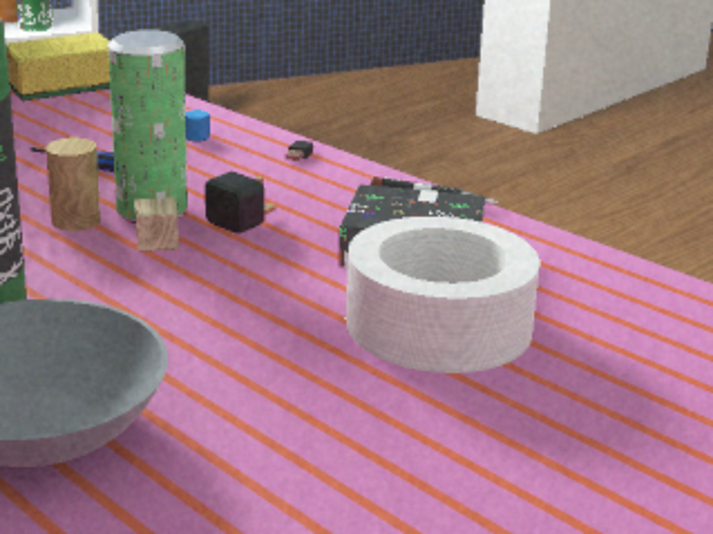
**Is the spot at (x=119, y=280) less than 61 centimeters out from the lens?**
No

**Going by depth from the camera, is the spot at (x=83, y=68) the nearer one relative to the bowl at (x=32, y=380)?**
No

**i need the depth for the can at (x=148, y=119)**
83.5 centimeters

**At what distance from the camera does the spot at (x=524, y=309) appear?**
71.7 centimeters

